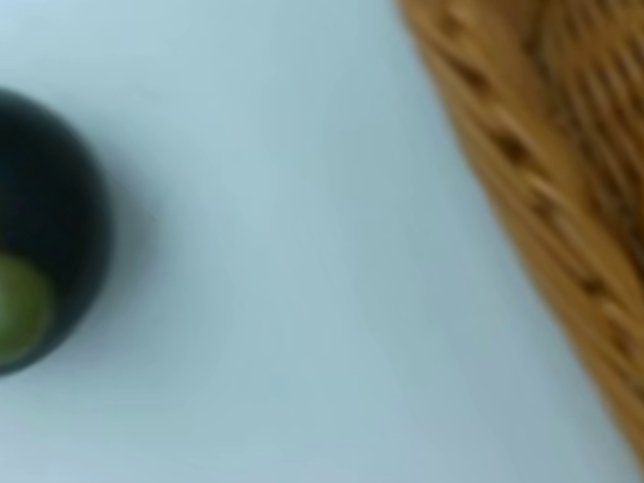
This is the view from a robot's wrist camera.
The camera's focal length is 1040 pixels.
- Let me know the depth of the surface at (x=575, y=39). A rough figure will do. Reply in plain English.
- From the lens, the surface at (x=575, y=39) is about 27 cm away.
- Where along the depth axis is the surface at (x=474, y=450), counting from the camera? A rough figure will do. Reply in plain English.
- The surface at (x=474, y=450) is at a depth of 27 cm.
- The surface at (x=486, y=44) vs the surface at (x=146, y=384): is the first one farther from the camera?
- nope
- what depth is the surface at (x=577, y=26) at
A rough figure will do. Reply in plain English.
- The picture puts the surface at (x=577, y=26) at a depth of 27 cm.
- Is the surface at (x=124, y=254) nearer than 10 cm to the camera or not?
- nope
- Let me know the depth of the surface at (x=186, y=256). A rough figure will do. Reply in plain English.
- The surface at (x=186, y=256) lies at roughly 26 cm from the camera.
